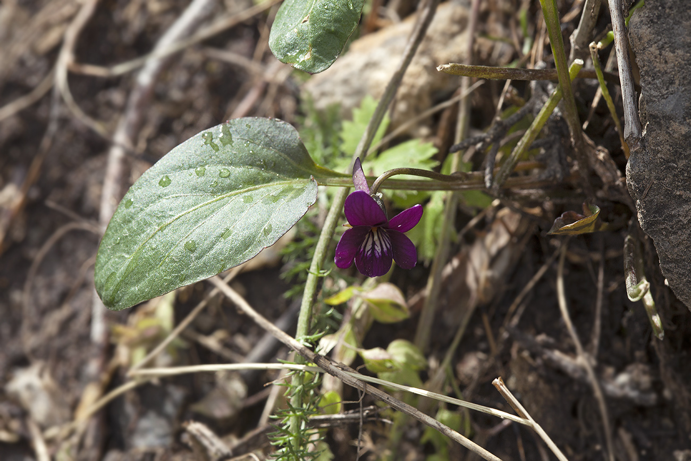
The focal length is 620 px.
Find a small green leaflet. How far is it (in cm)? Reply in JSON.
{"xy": [205, 209], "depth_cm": 10.6}
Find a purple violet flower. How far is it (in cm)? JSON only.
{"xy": [375, 233], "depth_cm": 10.3}
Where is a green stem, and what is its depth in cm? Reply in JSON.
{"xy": [532, 131], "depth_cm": 11.1}
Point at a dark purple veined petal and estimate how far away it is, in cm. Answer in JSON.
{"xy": [375, 253], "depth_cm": 10.3}
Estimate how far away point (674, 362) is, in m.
0.12
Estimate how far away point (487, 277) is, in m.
0.14
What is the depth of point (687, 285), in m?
0.10
